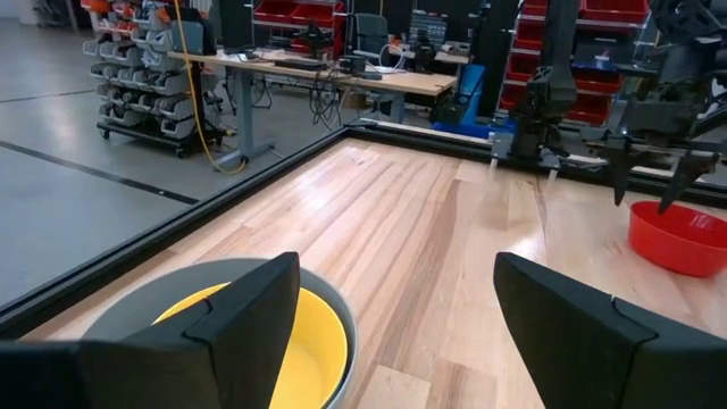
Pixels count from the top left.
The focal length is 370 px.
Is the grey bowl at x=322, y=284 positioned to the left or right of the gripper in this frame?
left
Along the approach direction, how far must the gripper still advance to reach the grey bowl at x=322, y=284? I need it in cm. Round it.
It's 14 centimeters.
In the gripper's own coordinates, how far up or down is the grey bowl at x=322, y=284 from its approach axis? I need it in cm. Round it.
It's 9 centimeters down.
